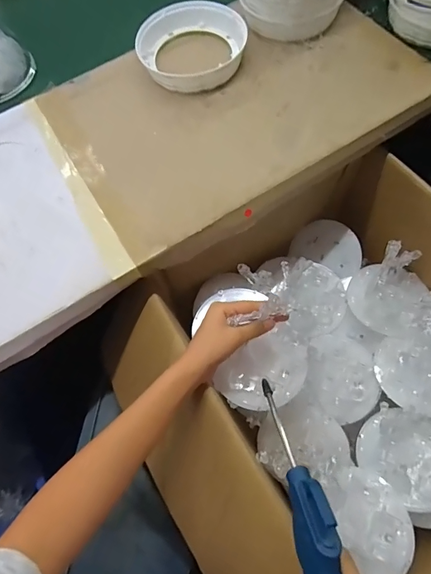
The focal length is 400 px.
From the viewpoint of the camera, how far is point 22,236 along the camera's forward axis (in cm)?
48.4

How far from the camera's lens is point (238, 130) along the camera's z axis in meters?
0.520

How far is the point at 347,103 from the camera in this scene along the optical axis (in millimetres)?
525

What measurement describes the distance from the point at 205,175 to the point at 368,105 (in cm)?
23.7

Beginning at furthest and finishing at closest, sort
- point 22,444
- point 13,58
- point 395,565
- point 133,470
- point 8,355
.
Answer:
point 22,444 > point 13,58 > point 395,565 > point 8,355 > point 133,470

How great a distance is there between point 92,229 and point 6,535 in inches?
12.54

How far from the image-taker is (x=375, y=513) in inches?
20.20

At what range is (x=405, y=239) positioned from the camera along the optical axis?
2.032 feet

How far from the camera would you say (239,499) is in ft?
1.415

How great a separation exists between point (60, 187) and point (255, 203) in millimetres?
255

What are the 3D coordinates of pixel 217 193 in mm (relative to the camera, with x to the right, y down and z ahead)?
(2, -116, 488)

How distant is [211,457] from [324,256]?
1.317 feet

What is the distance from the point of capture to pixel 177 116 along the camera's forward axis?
53.2 cm

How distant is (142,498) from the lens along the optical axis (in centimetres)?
55.0

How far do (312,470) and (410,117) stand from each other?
47.9 cm

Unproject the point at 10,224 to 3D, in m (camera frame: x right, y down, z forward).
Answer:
(-0.256, -0.078, 0.489)

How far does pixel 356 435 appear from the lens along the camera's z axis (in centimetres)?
58.0

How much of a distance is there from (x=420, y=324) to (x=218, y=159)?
0.352 meters

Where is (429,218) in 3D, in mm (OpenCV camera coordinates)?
(301, -97, 560)

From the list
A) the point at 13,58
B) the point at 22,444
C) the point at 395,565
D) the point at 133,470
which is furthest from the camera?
the point at 22,444

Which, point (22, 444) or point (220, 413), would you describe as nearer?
point (220, 413)

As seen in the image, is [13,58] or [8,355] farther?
[13,58]
